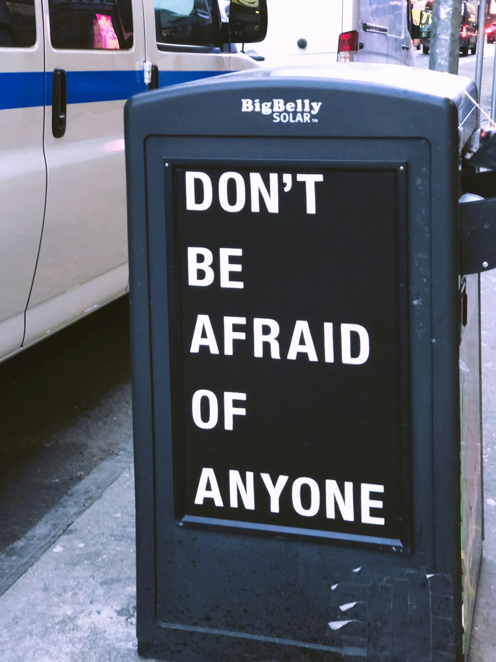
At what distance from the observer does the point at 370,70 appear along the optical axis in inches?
86.5

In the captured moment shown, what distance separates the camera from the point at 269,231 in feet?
6.72

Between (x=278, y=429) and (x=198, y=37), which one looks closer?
(x=278, y=429)

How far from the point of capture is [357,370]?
2.06 meters

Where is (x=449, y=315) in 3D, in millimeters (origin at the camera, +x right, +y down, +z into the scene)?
(430, -33, 1970)

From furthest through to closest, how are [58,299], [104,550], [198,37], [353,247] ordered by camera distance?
[198,37], [58,299], [104,550], [353,247]

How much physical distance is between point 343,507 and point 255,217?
0.69 m

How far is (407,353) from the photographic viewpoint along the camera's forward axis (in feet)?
6.60

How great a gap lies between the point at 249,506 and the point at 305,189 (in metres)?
0.76

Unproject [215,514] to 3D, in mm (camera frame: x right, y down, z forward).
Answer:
(-80, 444, 2229)

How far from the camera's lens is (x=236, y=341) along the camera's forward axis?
213 centimetres

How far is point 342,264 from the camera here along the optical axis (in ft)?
6.62

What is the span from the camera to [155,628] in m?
2.32

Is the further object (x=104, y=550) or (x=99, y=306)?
(x=99, y=306)

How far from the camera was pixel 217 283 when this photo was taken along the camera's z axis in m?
2.11

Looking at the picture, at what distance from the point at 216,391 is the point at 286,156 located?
57cm

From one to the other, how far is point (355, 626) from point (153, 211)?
3.54ft

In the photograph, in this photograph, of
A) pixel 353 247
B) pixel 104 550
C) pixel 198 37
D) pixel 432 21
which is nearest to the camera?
pixel 353 247

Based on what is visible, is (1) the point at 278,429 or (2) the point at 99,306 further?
(2) the point at 99,306

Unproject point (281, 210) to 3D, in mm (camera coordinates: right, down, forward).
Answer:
(75, -264, 2025)

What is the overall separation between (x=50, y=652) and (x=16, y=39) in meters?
2.15

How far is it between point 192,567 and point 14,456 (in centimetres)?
183

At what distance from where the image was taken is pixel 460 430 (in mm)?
2057
